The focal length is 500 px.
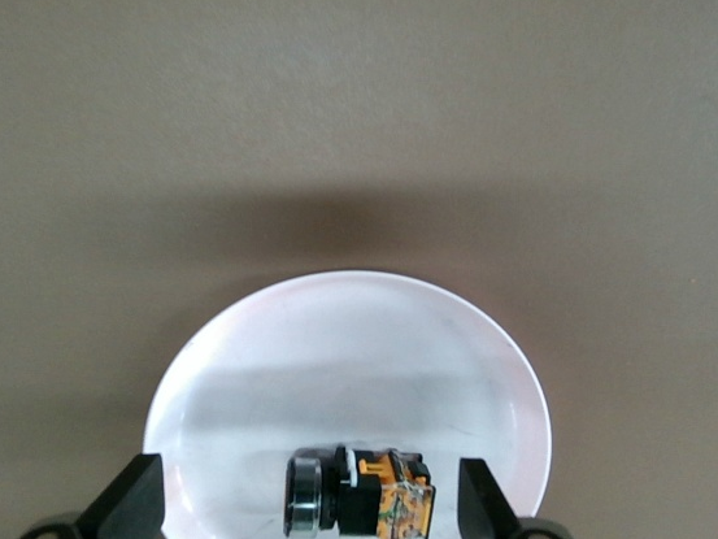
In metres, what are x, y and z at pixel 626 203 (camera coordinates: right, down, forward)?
(0.119, -0.029, 0.226)

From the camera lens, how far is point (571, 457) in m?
0.25

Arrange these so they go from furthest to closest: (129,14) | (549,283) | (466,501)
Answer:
(549,283)
(129,14)
(466,501)

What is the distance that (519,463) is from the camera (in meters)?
0.24

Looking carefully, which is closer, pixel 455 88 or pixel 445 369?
pixel 455 88

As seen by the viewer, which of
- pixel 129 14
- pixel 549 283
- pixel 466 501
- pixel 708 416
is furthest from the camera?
pixel 708 416

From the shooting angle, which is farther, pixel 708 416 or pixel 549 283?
pixel 708 416

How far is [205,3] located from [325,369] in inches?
6.29

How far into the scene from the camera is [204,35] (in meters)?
0.20

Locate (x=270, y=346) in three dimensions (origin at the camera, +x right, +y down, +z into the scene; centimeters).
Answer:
(-4.0, 3.5, 22.6)

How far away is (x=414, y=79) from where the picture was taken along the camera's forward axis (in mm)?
208

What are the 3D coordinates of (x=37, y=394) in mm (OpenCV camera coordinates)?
(-148, 58, 225)

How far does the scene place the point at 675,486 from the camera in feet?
0.86

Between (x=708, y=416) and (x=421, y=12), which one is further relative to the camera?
(x=708, y=416)

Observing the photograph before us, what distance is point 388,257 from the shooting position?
22.3 cm

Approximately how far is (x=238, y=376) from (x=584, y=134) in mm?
186

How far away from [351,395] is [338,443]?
2.6 centimetres

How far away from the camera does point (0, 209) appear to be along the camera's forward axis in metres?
0.21

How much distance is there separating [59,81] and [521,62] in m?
0.19

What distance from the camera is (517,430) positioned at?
0.779 feet

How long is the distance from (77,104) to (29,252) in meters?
0.07

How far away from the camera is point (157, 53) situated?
0.20 metres

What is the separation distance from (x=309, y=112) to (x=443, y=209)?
0.229 ft
